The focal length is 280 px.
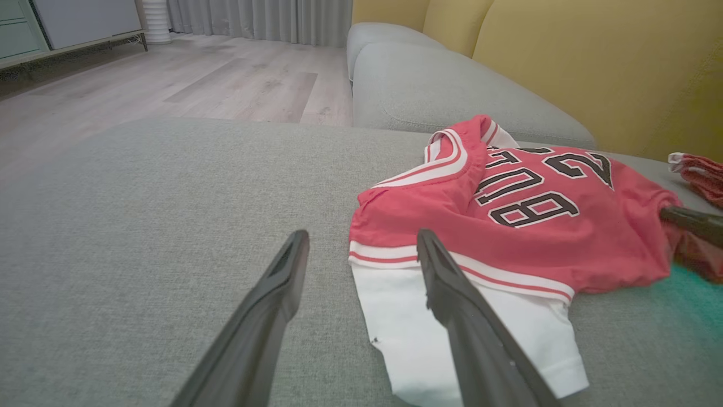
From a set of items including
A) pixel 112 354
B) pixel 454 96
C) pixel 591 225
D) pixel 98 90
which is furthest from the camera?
pixel 98 90

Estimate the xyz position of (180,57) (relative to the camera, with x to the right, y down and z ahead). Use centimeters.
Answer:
(-147.0, -129.0, 216.2)

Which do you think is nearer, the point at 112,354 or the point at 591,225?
the point at 112,354

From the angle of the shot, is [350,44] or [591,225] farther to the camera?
[350,44]

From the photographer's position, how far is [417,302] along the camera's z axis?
0.179 meters

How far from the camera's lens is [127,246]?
0.647 feet

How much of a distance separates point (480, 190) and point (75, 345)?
1.000 ft

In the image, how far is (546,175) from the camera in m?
0.241

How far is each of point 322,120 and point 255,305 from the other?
1.445 m

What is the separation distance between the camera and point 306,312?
6.83 inches

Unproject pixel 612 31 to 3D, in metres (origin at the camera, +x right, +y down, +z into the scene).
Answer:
(0.642, -0.477, 0.667)

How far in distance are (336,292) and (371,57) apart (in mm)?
1173

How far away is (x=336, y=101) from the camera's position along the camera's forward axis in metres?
1.661

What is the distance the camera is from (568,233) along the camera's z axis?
214mm

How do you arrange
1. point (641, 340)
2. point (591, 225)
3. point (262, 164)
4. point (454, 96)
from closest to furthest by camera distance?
point (641, 340) → point (591, 225) → point (262, 164) → point (454, 96)

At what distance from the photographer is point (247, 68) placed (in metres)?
2.070

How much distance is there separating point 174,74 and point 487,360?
234.3 cm

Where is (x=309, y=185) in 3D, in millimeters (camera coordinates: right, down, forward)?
(-52, -30, 270)

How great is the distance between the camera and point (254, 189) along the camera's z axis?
0.259m

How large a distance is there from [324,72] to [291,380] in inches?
95.82

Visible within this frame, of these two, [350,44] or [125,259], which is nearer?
[125,259]

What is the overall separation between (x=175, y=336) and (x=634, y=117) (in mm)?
915

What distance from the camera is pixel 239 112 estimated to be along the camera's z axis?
138.1 cm
